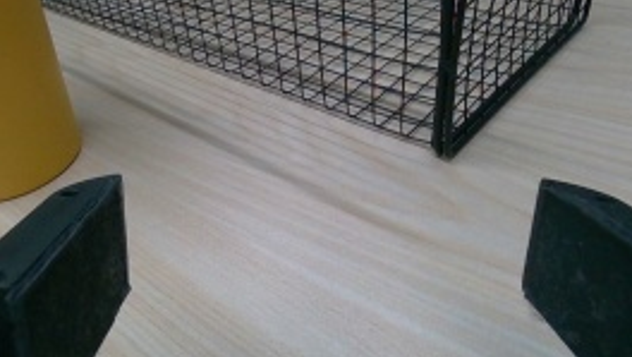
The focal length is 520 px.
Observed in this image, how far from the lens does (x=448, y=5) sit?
0.167 meters

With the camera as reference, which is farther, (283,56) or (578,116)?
(283,56)

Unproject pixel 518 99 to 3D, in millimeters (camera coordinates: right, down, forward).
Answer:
(88, -35, 235)

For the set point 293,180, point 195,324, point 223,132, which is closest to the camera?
point 195,324

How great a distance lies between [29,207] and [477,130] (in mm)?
184

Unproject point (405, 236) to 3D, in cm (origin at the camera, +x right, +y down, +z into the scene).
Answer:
(2.9, 1.9, 17.7)

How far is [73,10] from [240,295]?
30.6cm

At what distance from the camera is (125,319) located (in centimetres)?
15.7

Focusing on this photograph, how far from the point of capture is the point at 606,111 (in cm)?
22.4

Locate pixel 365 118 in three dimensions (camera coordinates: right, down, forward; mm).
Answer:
(21, -27, 232)

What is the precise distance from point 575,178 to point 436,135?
0.166 feet

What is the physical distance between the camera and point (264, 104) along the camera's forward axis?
24.9 centimetres

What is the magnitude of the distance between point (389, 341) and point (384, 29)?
0.197 meters

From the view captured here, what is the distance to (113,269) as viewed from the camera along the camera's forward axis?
81 millimetres

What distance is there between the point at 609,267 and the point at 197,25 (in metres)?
0.298

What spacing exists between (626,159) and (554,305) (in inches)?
5.33

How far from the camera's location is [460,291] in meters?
0.159

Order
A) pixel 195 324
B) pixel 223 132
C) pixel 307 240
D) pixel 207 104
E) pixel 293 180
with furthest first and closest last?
pixel 207 104, pixel 223 132, pixel 293 180, pixel 307 240, pixel 195 324

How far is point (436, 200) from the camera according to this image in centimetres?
18.9

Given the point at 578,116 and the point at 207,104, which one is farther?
the point at 207,104

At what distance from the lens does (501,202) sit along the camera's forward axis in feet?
0.612

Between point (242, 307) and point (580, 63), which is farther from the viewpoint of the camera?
point (580, 63)

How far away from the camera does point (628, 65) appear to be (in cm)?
25.1
